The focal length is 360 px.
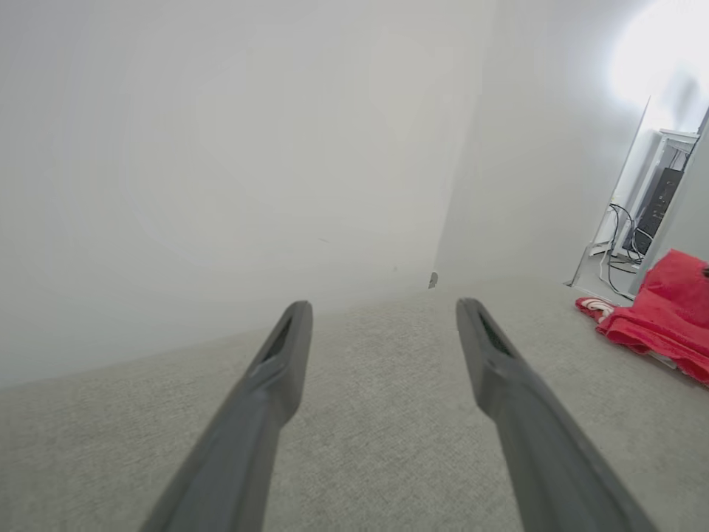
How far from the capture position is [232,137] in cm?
37.7

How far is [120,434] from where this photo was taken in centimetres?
22.1

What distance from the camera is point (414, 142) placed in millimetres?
535

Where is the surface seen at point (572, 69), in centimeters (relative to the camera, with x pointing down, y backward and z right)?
(-42.1, -71.4, 46.4)

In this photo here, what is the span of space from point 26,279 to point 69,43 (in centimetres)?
19.5

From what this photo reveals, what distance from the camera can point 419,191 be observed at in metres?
0.581

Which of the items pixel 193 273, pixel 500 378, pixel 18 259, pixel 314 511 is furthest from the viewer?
pixel 193 273

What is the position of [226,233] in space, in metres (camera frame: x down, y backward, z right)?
(-0.037, -0.415, -0.141)

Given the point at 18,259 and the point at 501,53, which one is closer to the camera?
the point at 18,259

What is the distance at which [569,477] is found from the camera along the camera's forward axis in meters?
0.053

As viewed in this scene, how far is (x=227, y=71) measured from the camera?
35.0cm

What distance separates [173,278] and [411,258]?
37.3 centimetres

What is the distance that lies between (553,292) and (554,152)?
0.477m

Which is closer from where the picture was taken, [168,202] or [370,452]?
[370,452]

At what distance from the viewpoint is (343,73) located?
0.422m

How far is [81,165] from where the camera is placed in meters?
0.315

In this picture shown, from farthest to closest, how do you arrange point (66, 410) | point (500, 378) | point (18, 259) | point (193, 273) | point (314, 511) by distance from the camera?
point (193, 273) > point (18, 259) > point (66, 410) > point (314, 511) > point (500, 378)

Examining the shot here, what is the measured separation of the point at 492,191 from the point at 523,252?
260 millimetres

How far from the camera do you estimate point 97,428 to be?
0.734ft

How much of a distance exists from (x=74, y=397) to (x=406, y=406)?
0.710ft

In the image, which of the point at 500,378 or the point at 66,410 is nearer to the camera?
the point at 500,378

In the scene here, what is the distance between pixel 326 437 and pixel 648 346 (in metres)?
0.334

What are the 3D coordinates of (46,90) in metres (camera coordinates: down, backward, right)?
(-0.133, -0.281, -0.233)
